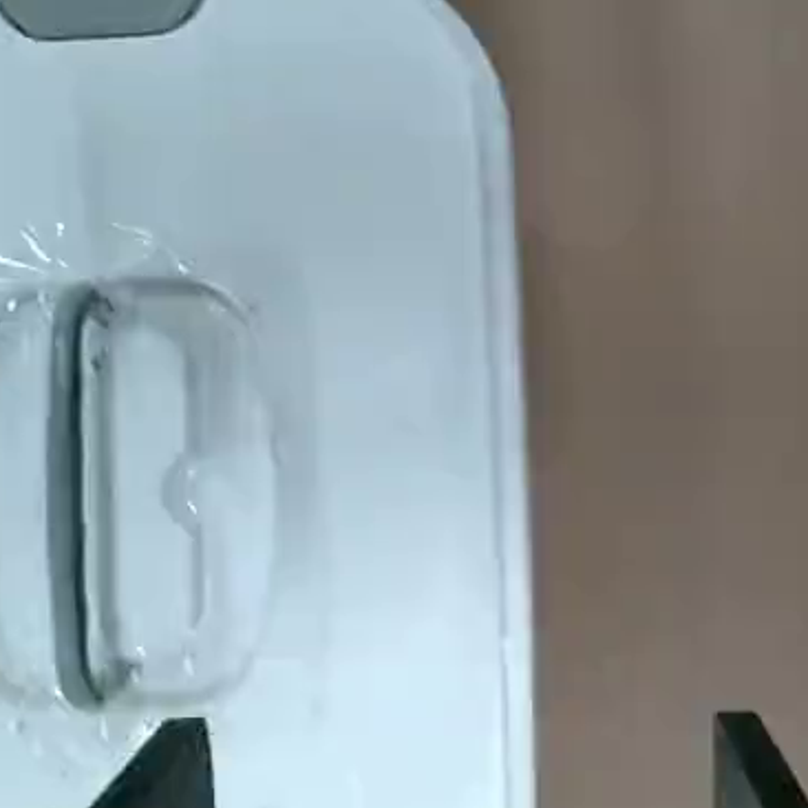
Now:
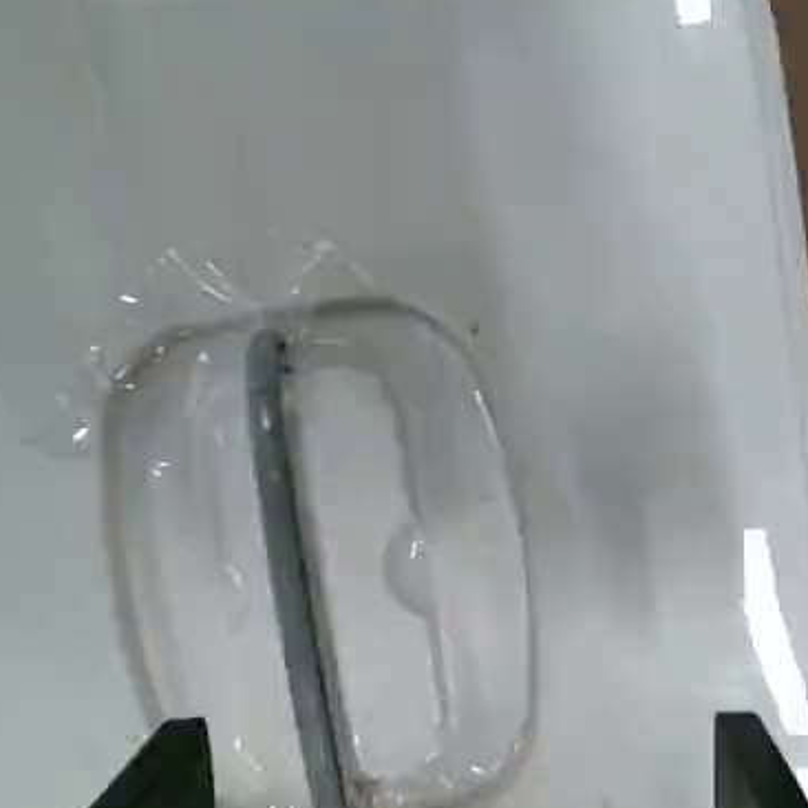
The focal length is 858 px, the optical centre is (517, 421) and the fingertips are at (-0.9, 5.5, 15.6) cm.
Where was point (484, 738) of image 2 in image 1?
[227, 639]
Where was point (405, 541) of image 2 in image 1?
[180, 471]
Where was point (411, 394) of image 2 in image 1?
[205, 356]
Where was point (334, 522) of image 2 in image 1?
[128, 449]
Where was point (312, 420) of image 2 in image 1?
[121, 366]
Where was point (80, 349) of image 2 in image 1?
out of view
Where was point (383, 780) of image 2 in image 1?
[142, 663]
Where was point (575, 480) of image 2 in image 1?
[319, 439]
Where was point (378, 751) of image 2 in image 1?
[141, 639]
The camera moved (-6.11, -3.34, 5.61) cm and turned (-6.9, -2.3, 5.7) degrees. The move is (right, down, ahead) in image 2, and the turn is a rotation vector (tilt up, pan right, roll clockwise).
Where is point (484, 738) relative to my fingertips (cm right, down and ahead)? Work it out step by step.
In image 1: (227, 639)
Lens distortion: small
Without the rotation = (227, 639) rotated by (6.9, 2.3, -5.7) degrees = (289, 555)
Shift in x = 289 - 484 = -195 px
Pixels from centre = 289 - 517 = -228 px
Depth = (focal length × move right - pixels from centre × move ahead) / shift = (858 × (-6.11) - (-228) × 5.61) / (-195) = (-5242.38 - (-1279.08)) / (-195) = -3963.3 / (-195) = 20.3 cm
Right of the camera = (x - centre x) × depth / focal length = (484 - 517) × 20.3 / 858 = -0.8 cm
Down from the camera = (y - centre y) × depth / focal length = (738 - 421) × 20.3 / 858 = 7.5 cm
From the fingertips = (right, down, depth) - fingertips = (-0.8, 7.5, 20.3) - (-0.9, 5.5, 15.6) = (0.1, 2.0, 4.7) cm
Would the fingertips close on that exact spot? no
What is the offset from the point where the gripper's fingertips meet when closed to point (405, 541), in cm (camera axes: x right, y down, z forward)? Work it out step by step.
In image 1: (180, 471)
Lens distortion: small
Without the rotation = (180, 471) rotated by (6.9, 2.3, -5.7) degrees = (221, 399)
Shift in x = 221 - 405 = -184 px
Pixels from centre = 221 - 517 = -296 px
Depth = (focal length × move right - pixels from centre × move ahead) / shift = (858 × (-6.11) - (-296) × 5.61) / (-184) = (-5242.38 - (-1660.56)) / (-184) = -3581.82 / (-184) = 19.5 cm
Right of the camera = (x - centre x) × depth / focal length = (405 - 517) × 19.5 / 858 = -2.5 cm
Down from the camera = (y - centre y) × depth / focal length = (541 - 421) × 19.5 / 858 = 2.7 cm
From the fingertips = (right, down, depth) - fingertips = (-2.5, 2.7, 19.5) - (-0.9, 5.5, 15.6) = (-1.6, -2.8, 3.9) cm
Would the fingertips close on that exact spot? no
